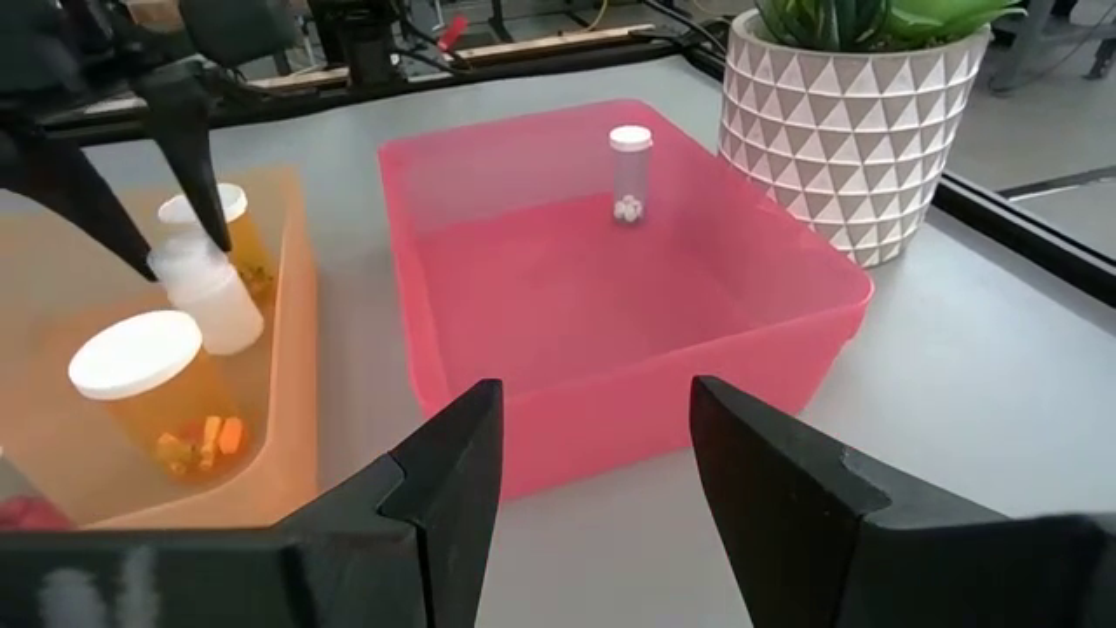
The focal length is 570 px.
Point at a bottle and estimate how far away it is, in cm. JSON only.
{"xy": [206, 293], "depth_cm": 27.6}
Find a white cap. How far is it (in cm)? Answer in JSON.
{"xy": [142, 351], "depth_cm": 22.2}
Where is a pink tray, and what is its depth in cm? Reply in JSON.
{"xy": [583, 306], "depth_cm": 32.8}
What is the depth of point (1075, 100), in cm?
245.7
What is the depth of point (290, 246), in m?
0.288
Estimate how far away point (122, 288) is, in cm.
36.1
